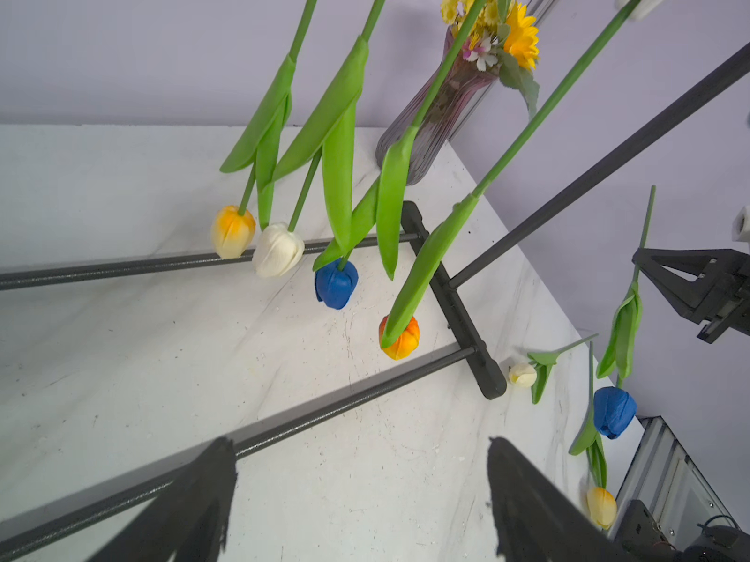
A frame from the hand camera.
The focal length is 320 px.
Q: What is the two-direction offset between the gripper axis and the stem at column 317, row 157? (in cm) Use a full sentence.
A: In the gripper's own frame, pointing the fingers straight at the stem at column 317, row 157 calls for a shift of 3.2 centimeters to the left and 6.0 centimeters up.
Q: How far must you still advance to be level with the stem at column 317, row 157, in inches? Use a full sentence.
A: Depth-wise, along the approach, the stem at column 317, row 157 lies in front of the fingers by 6.4 inches.
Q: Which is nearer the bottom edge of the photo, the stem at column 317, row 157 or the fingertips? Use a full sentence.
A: The fingertips are closer to the bottom edge than the stem at column 317, row 157.
